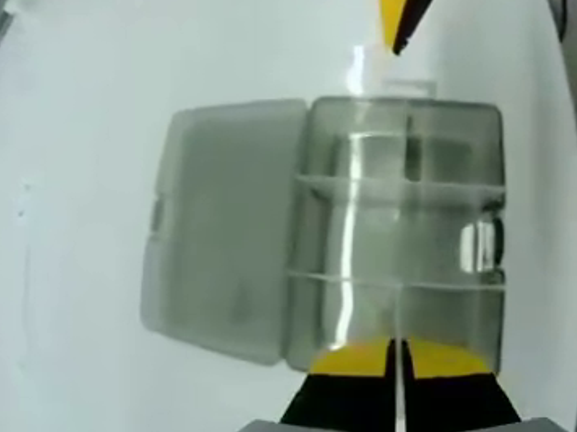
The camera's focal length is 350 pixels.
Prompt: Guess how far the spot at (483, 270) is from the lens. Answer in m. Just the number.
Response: 0.197

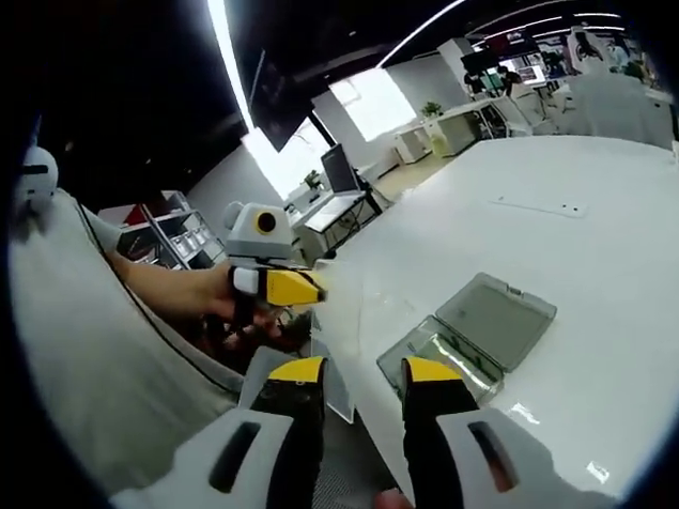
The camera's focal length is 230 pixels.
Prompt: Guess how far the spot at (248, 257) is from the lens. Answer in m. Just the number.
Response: 0.241

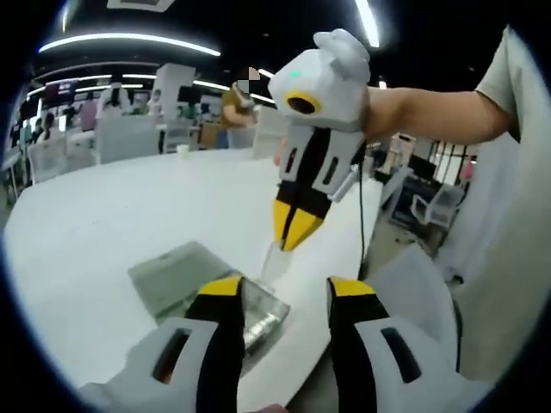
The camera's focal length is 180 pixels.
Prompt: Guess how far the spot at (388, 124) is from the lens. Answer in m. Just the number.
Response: 0.159

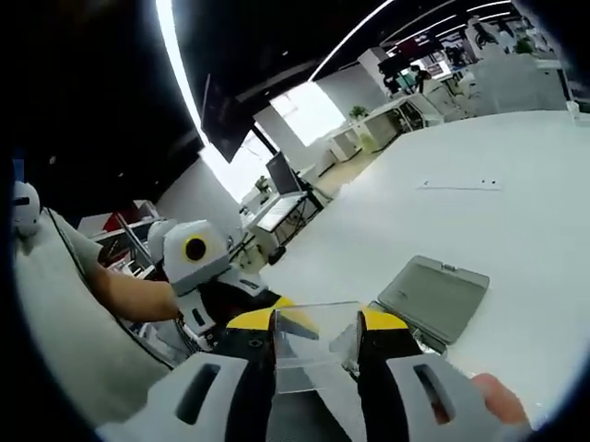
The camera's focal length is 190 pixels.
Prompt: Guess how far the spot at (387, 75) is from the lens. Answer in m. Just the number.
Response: 2.970

